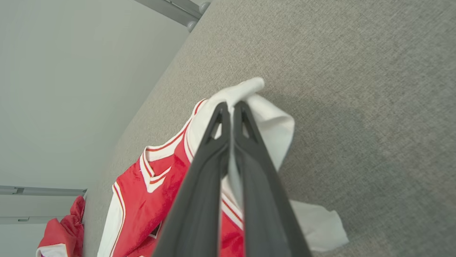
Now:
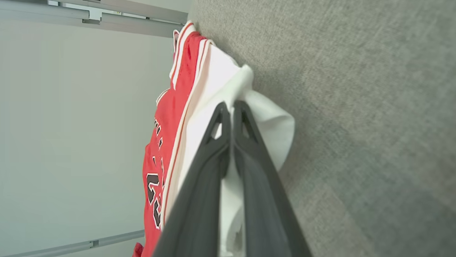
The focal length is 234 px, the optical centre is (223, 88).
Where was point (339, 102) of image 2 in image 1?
[315, 110]
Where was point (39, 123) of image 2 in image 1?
[7, 54]
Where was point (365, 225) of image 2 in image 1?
[310, 179]
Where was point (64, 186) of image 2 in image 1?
[9, 125]
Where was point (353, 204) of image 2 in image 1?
[306, 167]
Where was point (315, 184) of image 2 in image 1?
[286, 154]
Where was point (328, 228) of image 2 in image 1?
[287, 180]
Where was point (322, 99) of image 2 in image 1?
[305, 105]
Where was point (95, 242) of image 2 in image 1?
[20, 189]
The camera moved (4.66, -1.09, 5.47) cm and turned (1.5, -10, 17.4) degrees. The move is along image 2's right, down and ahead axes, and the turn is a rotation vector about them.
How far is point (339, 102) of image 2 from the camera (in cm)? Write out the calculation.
Match in image 1: (315, 110)
Lens distortion: small
Corrected for the turn = (315, 110) rotated by (-1.5, 10, -17.4) degrees = (369, 81)
Parallax in x = 369 − 339 = 30 px
Pixels from centre = 369 − 223 = 146 px
Depth = (focal length × move right − pixels from centre × move ahead) ÷ parallax = (234 × 4.66 − 146 × 5.47) ÷ 30 = (1090.44 − 798.62) ÷ 30 = 291.82 ÷ 30 = 9.7 cm
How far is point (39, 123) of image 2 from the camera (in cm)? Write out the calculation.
Match in image 1: (7, 54)
Lens distortion: too large to triangulate
Depth ≈ 60.6 cm
